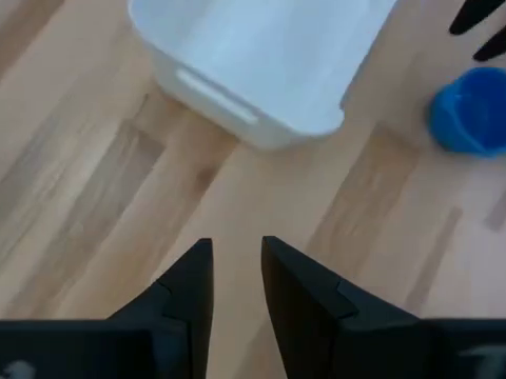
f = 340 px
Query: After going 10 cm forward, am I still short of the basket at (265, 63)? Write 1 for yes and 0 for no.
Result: 1
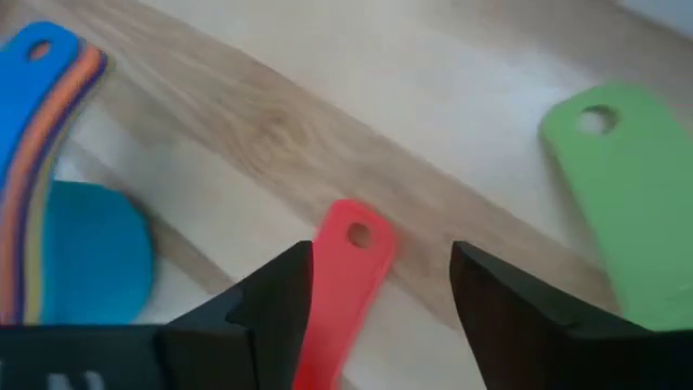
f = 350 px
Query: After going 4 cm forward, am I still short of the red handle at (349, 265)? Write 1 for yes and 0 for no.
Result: 0
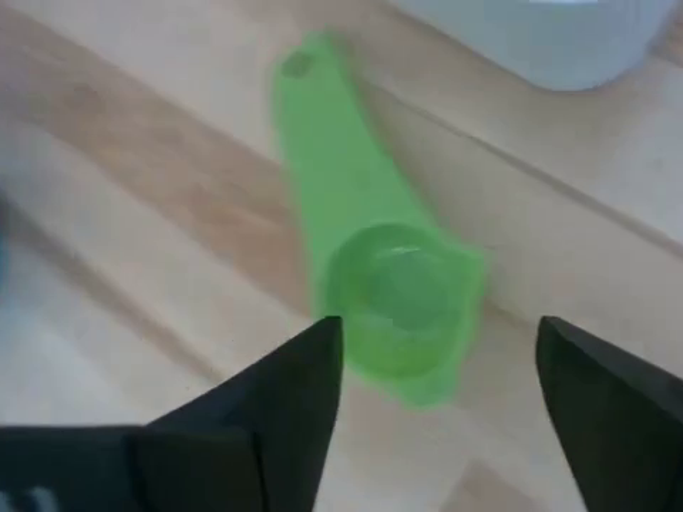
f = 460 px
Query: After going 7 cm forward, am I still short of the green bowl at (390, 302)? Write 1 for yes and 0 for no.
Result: 0
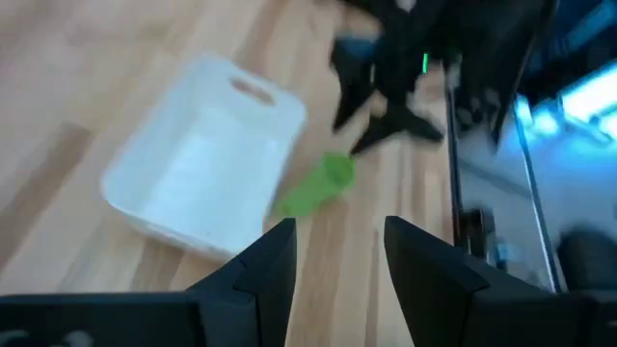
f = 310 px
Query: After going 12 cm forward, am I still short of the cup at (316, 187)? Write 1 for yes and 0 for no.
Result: 1
